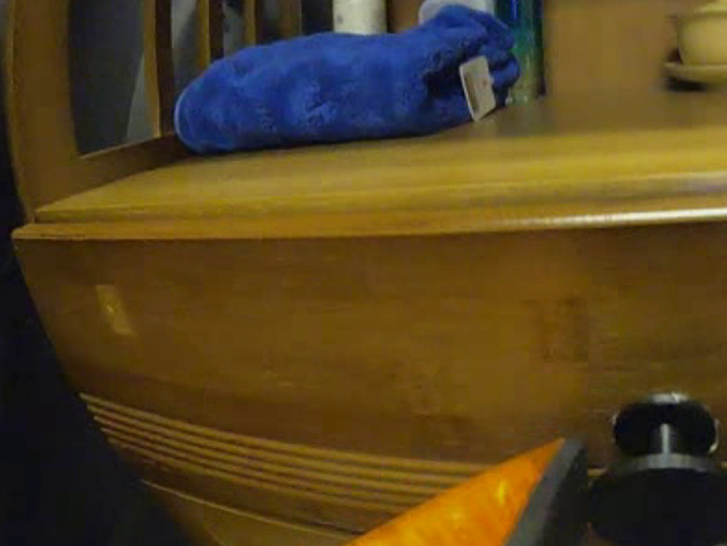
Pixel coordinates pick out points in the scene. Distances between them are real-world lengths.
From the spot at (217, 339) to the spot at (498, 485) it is 12.4cm.
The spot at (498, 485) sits 13.0cm from the camera.
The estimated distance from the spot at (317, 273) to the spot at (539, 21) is 40.7cm.
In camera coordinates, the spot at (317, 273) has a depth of 18.8cm.
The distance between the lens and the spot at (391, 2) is 58.1cm.
